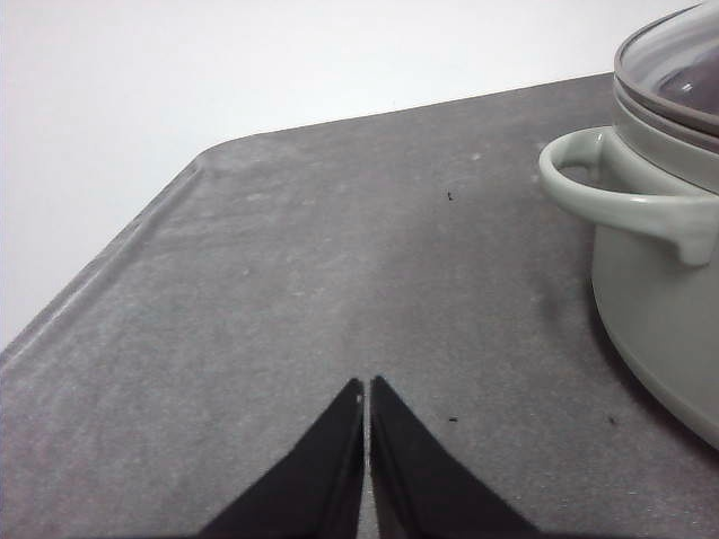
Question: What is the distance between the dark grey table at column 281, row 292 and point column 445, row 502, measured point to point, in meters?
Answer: 0.332 meters

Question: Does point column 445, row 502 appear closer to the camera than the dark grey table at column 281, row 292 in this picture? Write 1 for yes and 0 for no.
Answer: 1

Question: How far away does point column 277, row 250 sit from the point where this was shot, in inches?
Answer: 18.0 inches

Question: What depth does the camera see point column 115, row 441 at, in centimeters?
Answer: 30.4 centimeters

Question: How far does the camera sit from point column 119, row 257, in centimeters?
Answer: 51.8 centimeters

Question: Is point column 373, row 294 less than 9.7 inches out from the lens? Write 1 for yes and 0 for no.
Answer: 0

